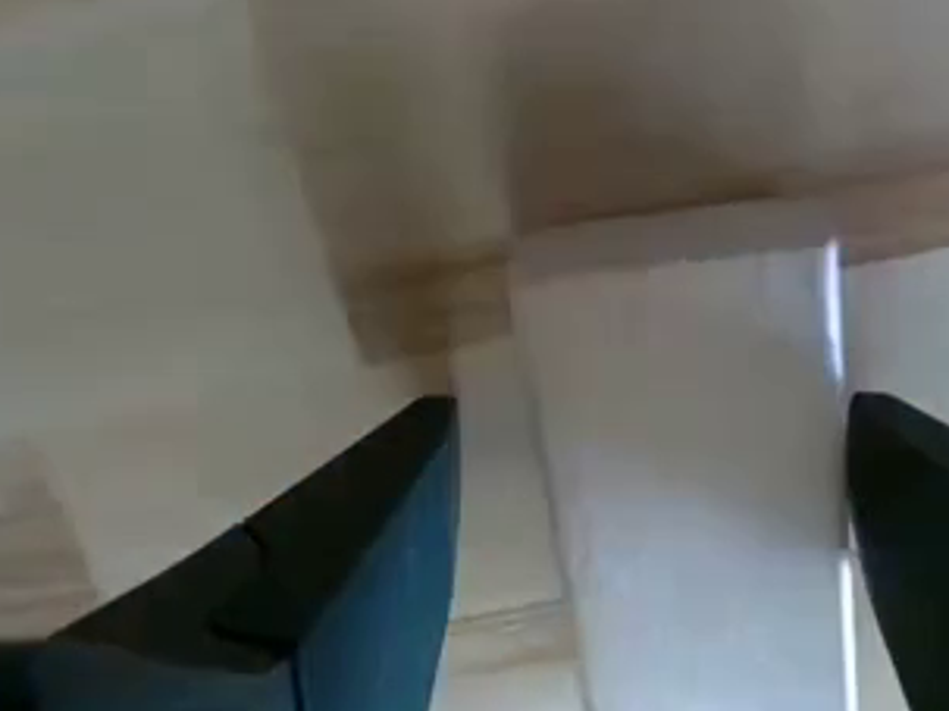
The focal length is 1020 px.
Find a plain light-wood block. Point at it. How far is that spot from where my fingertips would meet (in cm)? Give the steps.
Where the fingertips would meet: at (668, 433), depth ≈ 10.9 cm
Plain light-wood block: at (678, 308), depth ≈ 9.3 cm
Forward = object depth - fingertip depth = 9.3 - 10.9 = -1.6 cm
Right of the fingertips ≈ -0.1 cm
Down from the fingertips ≈ -1.4 cm
Straight-line distance = sqrt(forward^2 + right^2 + down^2) = sqrt((-1.6)^2 + (-0.1)^2 + (-1.4)^2) = 2.1 cm
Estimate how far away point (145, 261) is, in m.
0.104
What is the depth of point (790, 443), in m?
0.098
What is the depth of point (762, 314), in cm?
9.3
